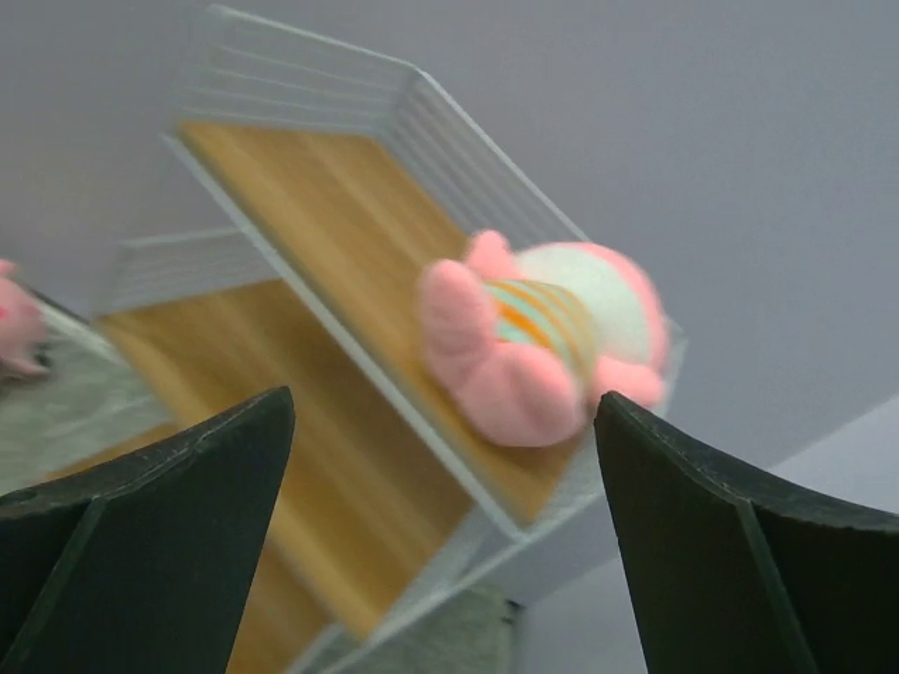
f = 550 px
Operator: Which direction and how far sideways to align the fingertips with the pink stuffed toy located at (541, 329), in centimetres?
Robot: Roughly 4.3cm right.
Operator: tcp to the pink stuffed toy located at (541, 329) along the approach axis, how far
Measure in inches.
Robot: The pink stuffed toy located at (541, 329): 3.5in.
